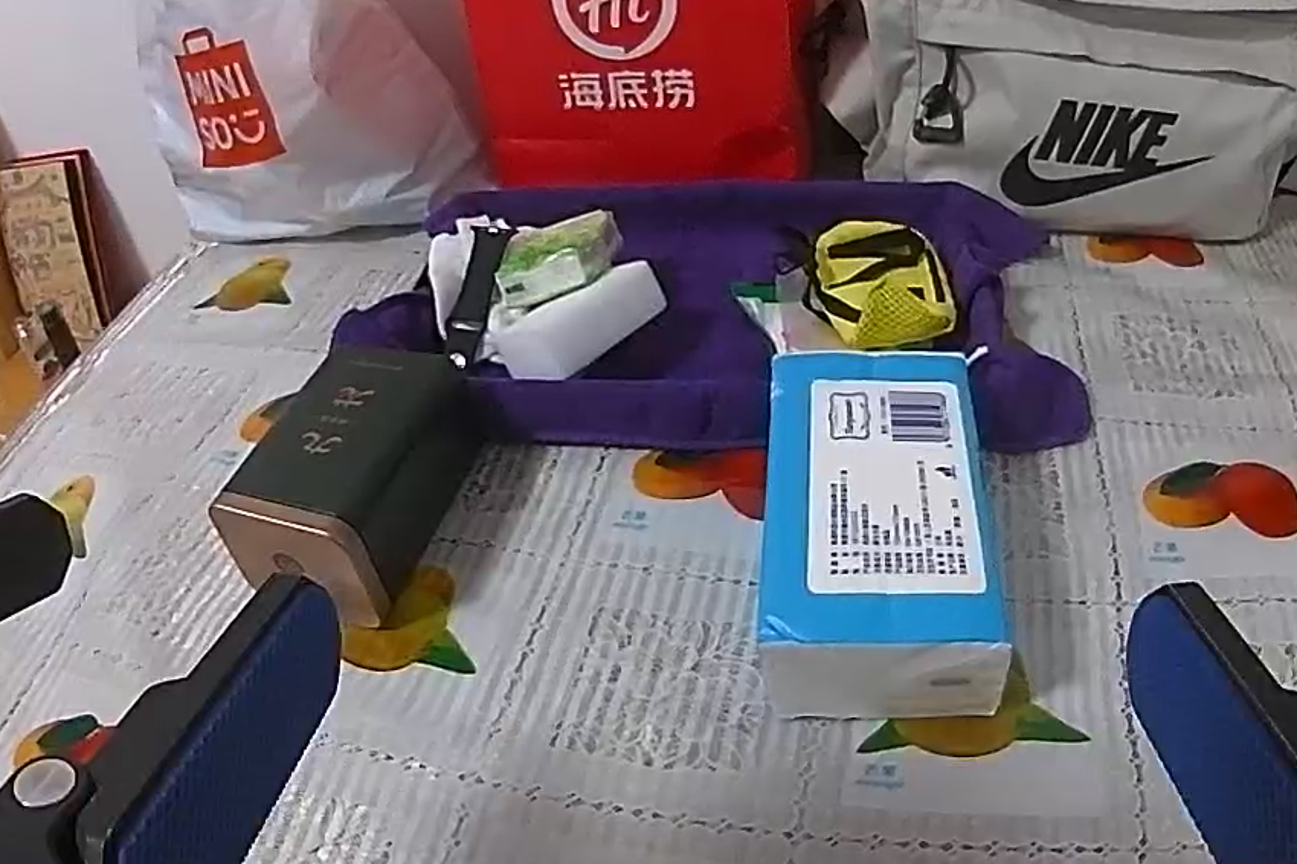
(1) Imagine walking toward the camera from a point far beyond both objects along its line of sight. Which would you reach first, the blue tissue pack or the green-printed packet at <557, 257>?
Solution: the green-printed packet
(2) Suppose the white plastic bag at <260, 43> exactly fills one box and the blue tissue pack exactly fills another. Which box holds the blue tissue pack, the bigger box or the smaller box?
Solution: the smaller box
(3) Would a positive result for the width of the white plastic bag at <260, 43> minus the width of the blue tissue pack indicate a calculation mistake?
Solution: no
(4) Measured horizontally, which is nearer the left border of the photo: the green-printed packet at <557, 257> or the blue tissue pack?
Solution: the green-printed packet
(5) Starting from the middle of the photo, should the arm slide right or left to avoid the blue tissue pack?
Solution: left
